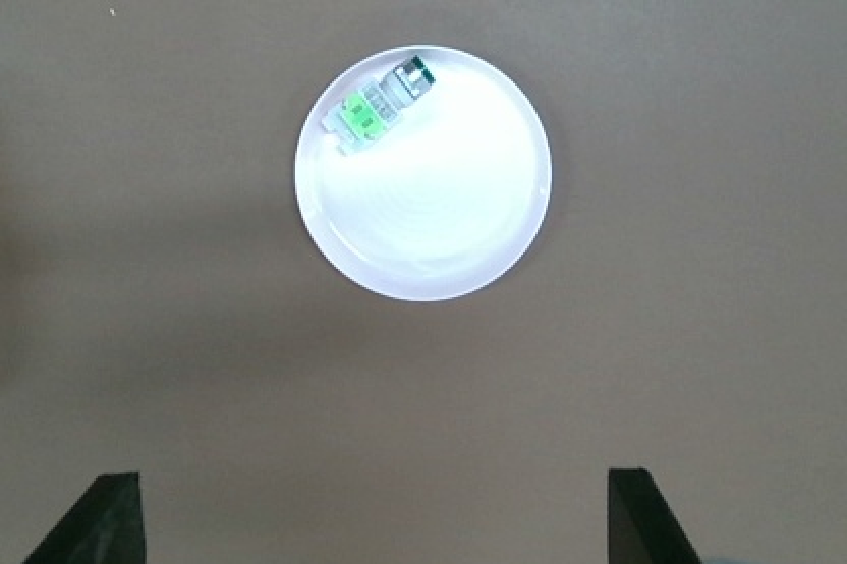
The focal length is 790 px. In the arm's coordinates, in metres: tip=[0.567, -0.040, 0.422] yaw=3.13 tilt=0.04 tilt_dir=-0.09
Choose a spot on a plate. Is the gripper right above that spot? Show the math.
Plate: pixel (426, 214)
Going straight down, the gripper lands at: (431, 214)
Error right in the picture ≈ -0.003 m
Error up in the picture ≈ 0.000 m
Picture right, in the arm's axes = (cos(yaw), sin(yaw)) = (cos(3.13), sin(3.13)) = (-1.000, 0.012)
Picture up, in the arm's axes = (-sin(yaw), cos(yaw)) = (-0.012, -1.000)
Move = error right × picture right + error up × picture up = -0.003 × (-1.000, 0.012) + 0.000 × (-0.012, -1.000) = (0.003, 0.000) m
Goal = tip + move = (0.567, -0.040) + (0.003, 0.000) = (0.570, -0.040) m
Distance to move = √(0.003² + 0.000²) = 0.003 m
Lined up (within 0.02 m)? 0.003 < 0.02, so yes
